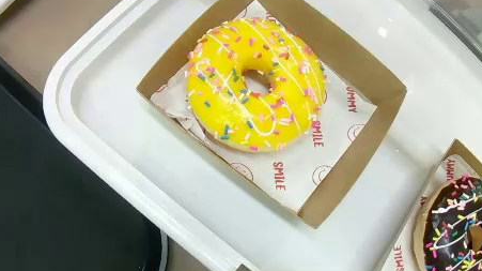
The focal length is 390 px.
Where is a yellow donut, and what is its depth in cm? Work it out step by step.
Location: (251, 121)
Edges: (196, 45), (310, 125)
Span in pixels = sqrt((310 - 196)^2 + (125 - 45)^2) = 139 px
True span: about 8.9 cm
Distance = focal length * true span / span in pixels = 390 * 8.9 / 139 = 25.0 cm
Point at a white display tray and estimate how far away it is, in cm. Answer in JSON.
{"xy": [97, 114], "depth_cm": 24.7}
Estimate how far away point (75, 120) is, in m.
0.235
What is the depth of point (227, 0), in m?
0.255
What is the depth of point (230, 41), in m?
0.236
